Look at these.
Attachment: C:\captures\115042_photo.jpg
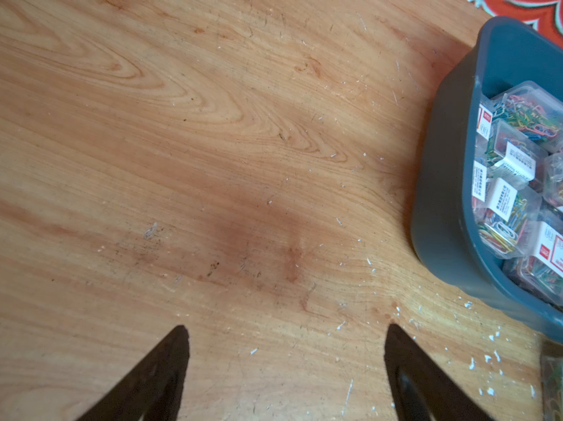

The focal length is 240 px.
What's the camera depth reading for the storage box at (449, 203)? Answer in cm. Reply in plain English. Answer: The range from the camera to the storage box at (449, 203) is 15.6 cm.
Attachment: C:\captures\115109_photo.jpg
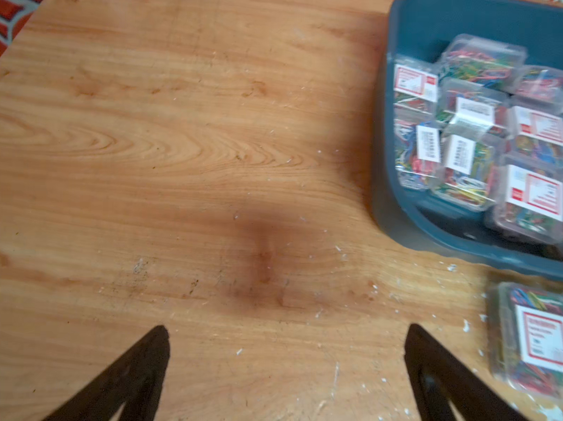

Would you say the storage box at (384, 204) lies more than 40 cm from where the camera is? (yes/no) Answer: No
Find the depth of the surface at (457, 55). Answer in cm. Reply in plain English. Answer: The camera's distance to the surface at (457, 55) comes out to 23.3 cm.
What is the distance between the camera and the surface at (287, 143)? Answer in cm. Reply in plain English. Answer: Along the camera's viewing axis, the surface at (287, 143) is 23.9 cm out.
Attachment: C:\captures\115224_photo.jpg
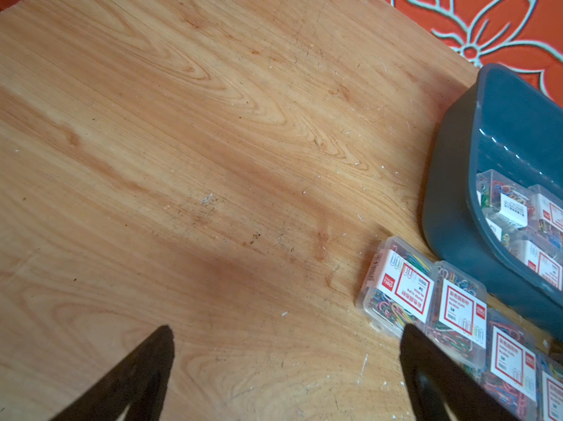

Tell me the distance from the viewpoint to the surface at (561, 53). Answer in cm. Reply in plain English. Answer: The surface at (561, 53) appears at a camera distance of 37.5 cm.
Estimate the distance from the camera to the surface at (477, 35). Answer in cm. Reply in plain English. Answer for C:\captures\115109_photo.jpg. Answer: The surface at (477, 35) appears at a camera distance of 23.7 cm.
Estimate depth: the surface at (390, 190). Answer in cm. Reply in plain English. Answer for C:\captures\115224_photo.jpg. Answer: From where the picture was taken, the surface at (390, 190) is about 25.2 cm away.
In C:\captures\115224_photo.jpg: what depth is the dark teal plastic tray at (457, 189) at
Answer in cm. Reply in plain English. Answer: From the lens, the dark teal plastic tray at (457, 189) is about 19.6 cm away.
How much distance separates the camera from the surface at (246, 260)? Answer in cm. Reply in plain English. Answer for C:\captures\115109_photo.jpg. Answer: From the look of it, the surface at (246, 260) is 20.2 cm from the camera.
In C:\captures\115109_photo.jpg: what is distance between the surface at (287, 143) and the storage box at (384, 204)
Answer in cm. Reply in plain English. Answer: distance from the surface at (287, 143) to the storage box at (384, 204) is roughly 11.2 cm
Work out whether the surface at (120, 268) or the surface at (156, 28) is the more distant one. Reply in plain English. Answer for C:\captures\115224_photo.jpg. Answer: Given the surface at (120, 268) and the surface at (156, 28), the farther one from the lens is the surface at (156, 28).
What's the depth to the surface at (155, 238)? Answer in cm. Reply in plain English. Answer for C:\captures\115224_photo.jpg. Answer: The scene depth at the surface at (155, 238) is 17.5 cm.
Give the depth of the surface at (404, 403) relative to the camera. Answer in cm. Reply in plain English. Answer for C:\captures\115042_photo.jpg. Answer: The surface at (404, 403) appears at a camera distance of 8.1 cm.
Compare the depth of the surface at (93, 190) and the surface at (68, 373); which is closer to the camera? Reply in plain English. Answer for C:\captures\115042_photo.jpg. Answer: Comparing how far the surface at (93, 190) and the surface at (68, 373) are from the camera, the nearer is the surface at (68, 373).
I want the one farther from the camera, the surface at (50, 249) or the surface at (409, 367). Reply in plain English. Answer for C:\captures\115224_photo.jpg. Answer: Between the surface at (50, 249) and the surface at (409, 367), the more distant from the lens is the surface at (50, 249).
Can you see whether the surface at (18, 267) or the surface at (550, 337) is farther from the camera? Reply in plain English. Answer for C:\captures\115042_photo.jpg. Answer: Ranking the surface at (18, 267) and the surface at (550, 337) by depth, the farther comes out as the surface at (550, 337).
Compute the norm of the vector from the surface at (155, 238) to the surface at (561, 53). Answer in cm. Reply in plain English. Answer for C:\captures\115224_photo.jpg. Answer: The direct distance between the surface at (155, 238) and the surface at (561, 53) works out to 64.9 cm.
